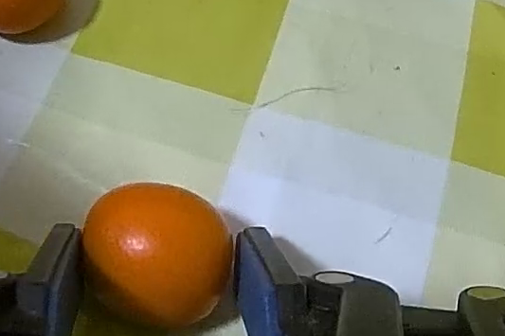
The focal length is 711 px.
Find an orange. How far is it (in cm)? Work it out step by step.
Location: (156, 254)
Endpoints: (146, 325), (166, 184)
Apparent span = sqrt((166 - 146)^2 + (325 - 184)^2) = 142 px
Real span: about 2.8 cm
Distance from the camera = focal length * real span / apparent span = 711 * 2.8 / 142 = 14.0 cm
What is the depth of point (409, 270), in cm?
16.5
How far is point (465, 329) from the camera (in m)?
0.084
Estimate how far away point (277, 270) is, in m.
0.113
